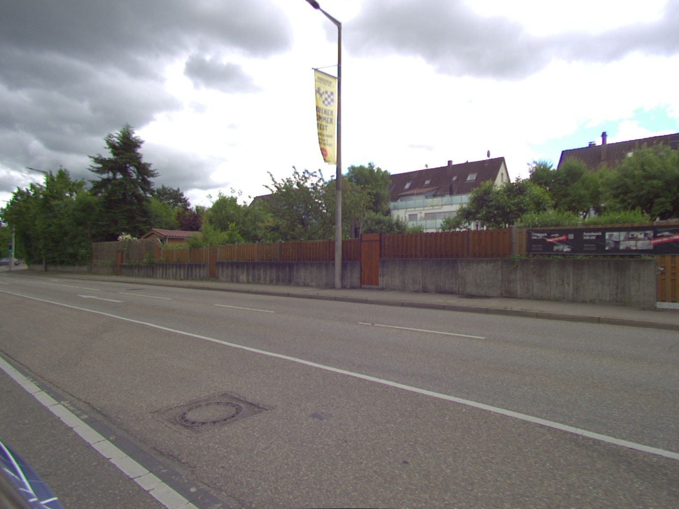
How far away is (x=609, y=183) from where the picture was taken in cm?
2191

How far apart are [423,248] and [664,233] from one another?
713 centimetres

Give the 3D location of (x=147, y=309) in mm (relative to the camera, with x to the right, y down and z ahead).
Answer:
(-5706, 1583, 12765)

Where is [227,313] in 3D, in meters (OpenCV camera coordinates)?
(-2.96, 1.53, 11.34)

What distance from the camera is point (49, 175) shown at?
4684 cm

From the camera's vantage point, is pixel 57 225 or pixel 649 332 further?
pixel 57 225

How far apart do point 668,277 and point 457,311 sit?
5298mm

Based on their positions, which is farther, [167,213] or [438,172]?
[438,172]

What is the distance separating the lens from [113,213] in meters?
38.2

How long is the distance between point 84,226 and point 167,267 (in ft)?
57.4

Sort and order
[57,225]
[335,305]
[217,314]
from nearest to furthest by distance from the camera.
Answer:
[217,314] < [335,305] < [57,225]

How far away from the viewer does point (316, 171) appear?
23674 mm

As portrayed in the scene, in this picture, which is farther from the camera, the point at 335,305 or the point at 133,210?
the point at 133,210

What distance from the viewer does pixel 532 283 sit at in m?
12.6

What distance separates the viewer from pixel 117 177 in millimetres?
39900

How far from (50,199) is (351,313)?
43894 millimetres

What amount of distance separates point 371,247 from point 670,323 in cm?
1048

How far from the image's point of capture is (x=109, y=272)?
3574 cm

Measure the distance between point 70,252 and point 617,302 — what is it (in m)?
44.1

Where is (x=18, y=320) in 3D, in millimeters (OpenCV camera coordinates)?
(-7893, 1565, 10634)

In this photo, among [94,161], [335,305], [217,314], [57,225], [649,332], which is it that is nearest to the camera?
[649,332]

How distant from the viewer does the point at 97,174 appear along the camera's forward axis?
1598 inches

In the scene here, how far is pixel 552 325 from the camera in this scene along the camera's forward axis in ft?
28.3
